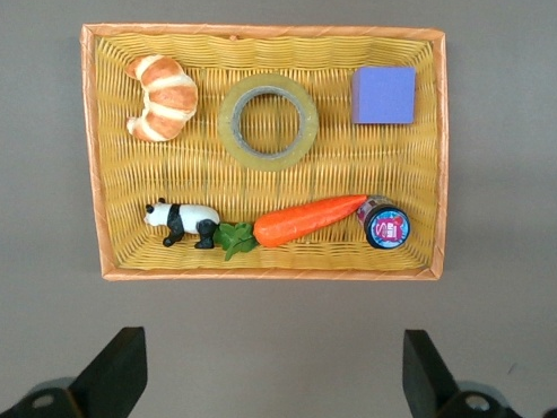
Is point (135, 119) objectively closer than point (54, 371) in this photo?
Yes

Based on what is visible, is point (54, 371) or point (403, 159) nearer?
point (403, 159)

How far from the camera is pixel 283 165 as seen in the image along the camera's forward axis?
49.8 centimetres

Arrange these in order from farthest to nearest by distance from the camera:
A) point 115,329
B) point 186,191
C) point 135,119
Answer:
point 115,329 > point 186,191 > point 135,119

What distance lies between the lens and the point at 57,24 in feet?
1.720

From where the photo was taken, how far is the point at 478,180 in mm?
548

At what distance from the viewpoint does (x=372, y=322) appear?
58.2 cm

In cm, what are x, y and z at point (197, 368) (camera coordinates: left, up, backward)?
(10.7, -21.2, -59.7)

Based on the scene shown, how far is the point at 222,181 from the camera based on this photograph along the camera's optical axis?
55.0 centimetres

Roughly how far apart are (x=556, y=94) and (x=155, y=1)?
51.0 cm

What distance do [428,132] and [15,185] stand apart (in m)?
0.507

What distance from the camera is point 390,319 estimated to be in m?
0.581

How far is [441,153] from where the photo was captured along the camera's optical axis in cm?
47.5

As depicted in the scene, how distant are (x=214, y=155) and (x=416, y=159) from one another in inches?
9.68

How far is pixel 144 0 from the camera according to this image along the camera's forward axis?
518 millimetres

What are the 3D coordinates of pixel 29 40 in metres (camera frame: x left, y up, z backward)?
(0.297, 0.203, -0.528)

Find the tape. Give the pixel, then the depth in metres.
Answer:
(267,120), 0.538 metres

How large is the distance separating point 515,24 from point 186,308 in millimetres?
550
